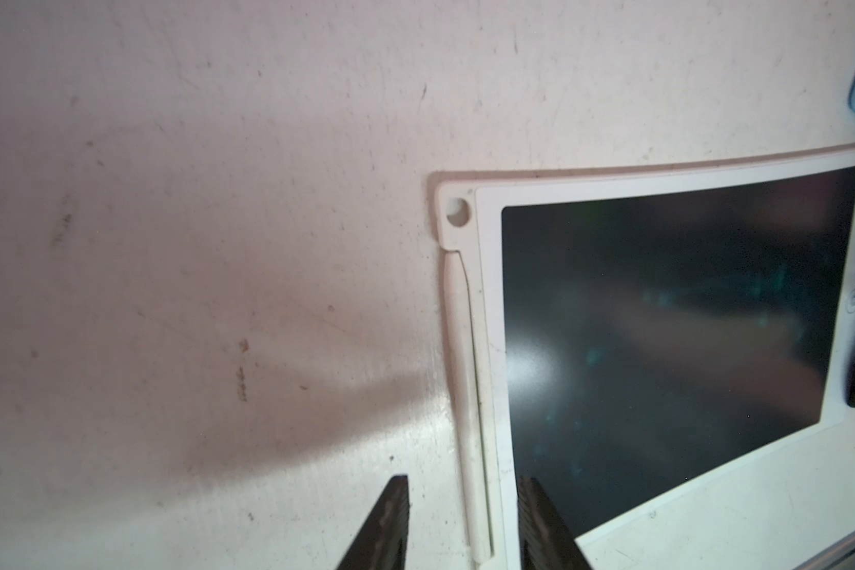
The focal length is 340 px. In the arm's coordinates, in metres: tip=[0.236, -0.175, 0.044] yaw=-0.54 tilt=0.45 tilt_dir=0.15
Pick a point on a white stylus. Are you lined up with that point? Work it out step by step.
White stylus: at (462, 373)
Spot straight below the gripper: (426, 434)
Error right in the image: about 0.013 m
Error up in the image: about 0.021 m
Image right, in the arm's axes = (cos(yaw), sin(yaw)) = (cos(-0.54), sin(-0.54)) = (0.858, -0.514)
Image up, in the arm's axes = (-sin(yaw), cos(yaw)) = (0.514, 0.858)
Move = error right * image right + error up * image up = 0.013 * (0.858, -0.514) + 0.021 * (0.514, 0.858) = (0.022, 0.011) m
Goal = tip + move = (0.236, -0.175) + (0.022, 0.011) = (0.258, -0.164) m
Distance to move = sqrt(0.022^2 + 0.011^2) = 0.025 m
Lined up (within 0.02 m)? 0.025 >= 0.02, so no
